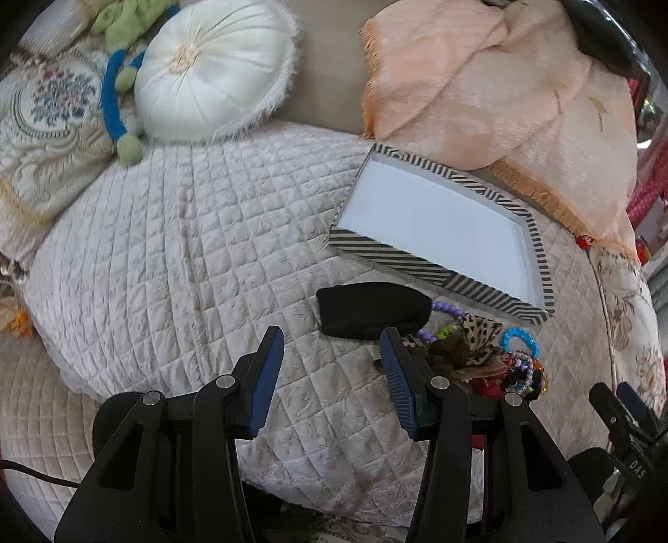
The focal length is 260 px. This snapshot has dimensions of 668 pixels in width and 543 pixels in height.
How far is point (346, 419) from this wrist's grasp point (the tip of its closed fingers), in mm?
118

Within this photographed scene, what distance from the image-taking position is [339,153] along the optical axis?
1.414 ft

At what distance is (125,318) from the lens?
0.22 metres

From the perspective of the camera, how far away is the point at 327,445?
190 millimetres

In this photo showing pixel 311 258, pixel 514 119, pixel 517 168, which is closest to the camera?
pixel 311 258

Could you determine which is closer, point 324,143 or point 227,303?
point 227,303

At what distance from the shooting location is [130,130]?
377mm

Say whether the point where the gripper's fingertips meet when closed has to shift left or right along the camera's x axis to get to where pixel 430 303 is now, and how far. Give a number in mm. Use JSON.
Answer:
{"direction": "right", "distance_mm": 91}

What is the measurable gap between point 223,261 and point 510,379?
1.153 feet

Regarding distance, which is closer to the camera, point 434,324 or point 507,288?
point 434,324

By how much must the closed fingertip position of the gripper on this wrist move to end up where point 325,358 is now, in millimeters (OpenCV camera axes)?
(-5, 43, 99)

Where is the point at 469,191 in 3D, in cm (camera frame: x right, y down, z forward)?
(24.8, -14.7, 39.7)

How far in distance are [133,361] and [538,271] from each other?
560 mm

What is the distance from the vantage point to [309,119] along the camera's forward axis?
52.6 centimetres

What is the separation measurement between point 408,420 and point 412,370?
2.0cm

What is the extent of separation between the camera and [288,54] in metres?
0.35

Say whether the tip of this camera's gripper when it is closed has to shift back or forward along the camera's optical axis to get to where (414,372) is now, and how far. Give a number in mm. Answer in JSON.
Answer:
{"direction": "back", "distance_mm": 47}

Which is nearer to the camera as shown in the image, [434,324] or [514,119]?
[434,324]

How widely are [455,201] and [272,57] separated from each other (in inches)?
16.51

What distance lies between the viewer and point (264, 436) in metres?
0.19

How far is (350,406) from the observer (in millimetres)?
208

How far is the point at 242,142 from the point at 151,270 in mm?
304

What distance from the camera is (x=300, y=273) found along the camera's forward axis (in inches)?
11.08

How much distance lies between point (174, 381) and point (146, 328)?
2.63 inches

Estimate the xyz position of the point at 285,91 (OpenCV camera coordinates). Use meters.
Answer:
(-0.084, -0.338, 0.385)

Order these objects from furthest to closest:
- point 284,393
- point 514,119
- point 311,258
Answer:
point 514,119 → point 311,258 → point 284,393

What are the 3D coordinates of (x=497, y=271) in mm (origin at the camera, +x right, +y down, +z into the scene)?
(245, -3, 320)
